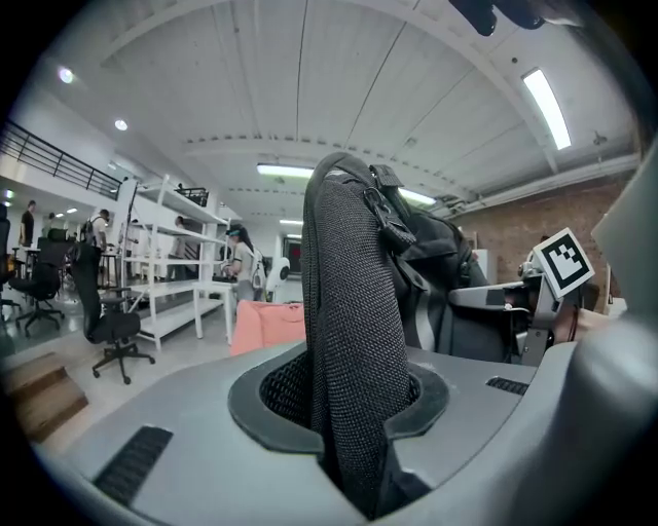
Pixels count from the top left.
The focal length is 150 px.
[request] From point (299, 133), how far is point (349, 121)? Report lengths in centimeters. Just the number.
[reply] 67.3
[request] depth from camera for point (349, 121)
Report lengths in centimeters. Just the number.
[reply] 150.3
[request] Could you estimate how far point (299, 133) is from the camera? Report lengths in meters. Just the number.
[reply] 1.709
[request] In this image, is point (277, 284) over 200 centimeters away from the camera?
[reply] no
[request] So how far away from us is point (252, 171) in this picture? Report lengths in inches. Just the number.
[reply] 101.1
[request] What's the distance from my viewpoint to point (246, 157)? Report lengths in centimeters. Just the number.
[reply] 216.3
